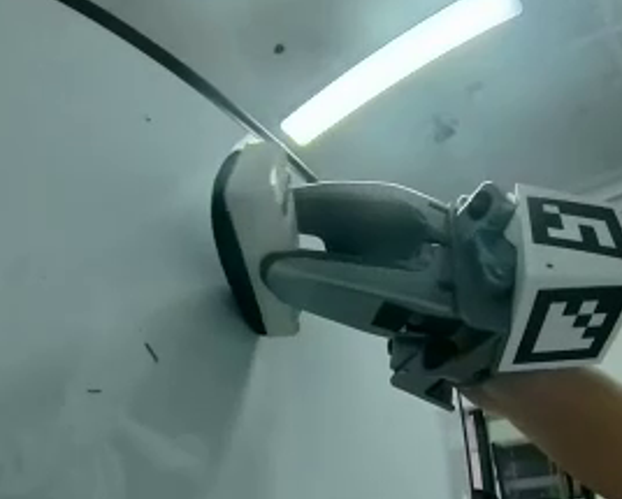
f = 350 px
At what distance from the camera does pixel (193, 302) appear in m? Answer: roughly 0.197 metres
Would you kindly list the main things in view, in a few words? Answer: Eraser, grey gripper, patterned marker cube, bright light, pale surface, part of an arm.
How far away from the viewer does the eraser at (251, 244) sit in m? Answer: roughly 0.184 metres
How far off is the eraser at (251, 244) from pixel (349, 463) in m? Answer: roughly 0.207 metres
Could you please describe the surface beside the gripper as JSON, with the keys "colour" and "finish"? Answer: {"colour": "pale grey-white", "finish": "smooth"}
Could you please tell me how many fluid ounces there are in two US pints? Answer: There are 32 US fluid ounces in two US pints.
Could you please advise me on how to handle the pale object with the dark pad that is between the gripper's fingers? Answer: Please grip it firmly by its pale body and keep the dark pad flat against the surface as you wipe.
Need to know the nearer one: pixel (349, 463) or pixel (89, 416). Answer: pixel (89, 416)
